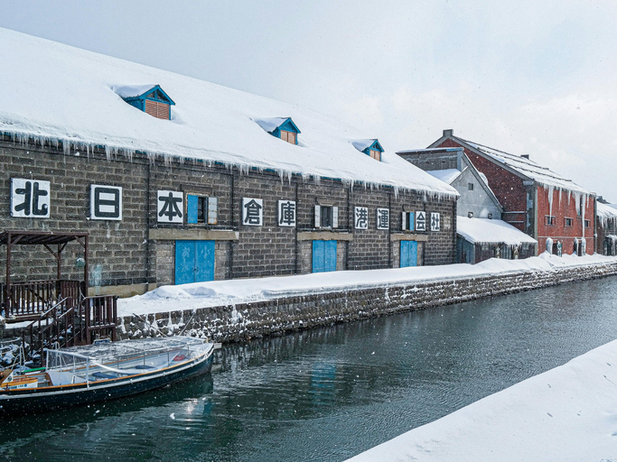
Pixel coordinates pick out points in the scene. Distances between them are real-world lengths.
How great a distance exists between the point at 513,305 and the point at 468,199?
1353cm

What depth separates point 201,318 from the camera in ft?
51.2

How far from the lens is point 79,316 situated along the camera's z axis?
13.2 m

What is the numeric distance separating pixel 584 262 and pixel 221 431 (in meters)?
41.5

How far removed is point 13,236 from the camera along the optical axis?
14028 mm

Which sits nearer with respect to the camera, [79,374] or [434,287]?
[79,374]

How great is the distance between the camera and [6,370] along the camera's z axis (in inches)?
431

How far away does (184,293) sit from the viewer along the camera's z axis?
17.0 m

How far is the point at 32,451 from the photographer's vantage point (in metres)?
9.33

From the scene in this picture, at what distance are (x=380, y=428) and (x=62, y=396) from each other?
6.08m

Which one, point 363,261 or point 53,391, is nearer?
point 53,391

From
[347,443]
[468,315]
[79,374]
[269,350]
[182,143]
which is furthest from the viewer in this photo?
[468,315]

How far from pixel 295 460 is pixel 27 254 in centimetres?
1016

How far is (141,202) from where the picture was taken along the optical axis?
59.2 ft

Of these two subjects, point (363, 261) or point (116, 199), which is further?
point (363, 261)

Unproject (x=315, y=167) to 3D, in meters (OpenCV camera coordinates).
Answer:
(0.30, -2.67, 23.92)

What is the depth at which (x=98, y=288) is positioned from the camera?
1669 centimetres

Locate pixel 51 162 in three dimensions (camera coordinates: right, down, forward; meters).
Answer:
(-7.10, -1.89, 15.91)

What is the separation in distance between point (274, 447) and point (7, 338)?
21.3 ft

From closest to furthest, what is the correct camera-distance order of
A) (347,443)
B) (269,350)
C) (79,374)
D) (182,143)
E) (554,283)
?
(347,443), (79,374), (269,350), (182,143), (554,283)

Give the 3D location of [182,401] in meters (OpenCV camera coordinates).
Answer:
(-2.61, 3.55, 11.90)

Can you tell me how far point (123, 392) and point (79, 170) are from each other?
7.44 meters

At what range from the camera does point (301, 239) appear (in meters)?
23.6
